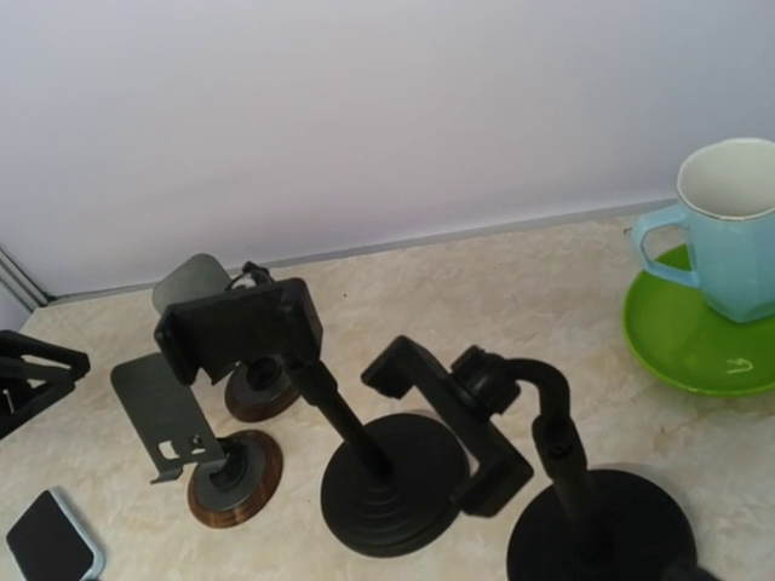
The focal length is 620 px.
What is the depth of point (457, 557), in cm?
38.2
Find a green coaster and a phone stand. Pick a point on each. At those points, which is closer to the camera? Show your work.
Green coaster: pixel (706, 354), depth ≈ 40.3 cm
Phone stand: pixel (235, 478), depth ≈ 48.9 cm
Compare the depths: 40.3 < 48.9
Answer: green coaster
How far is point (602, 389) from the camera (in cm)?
42.7
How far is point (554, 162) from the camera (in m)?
0.56
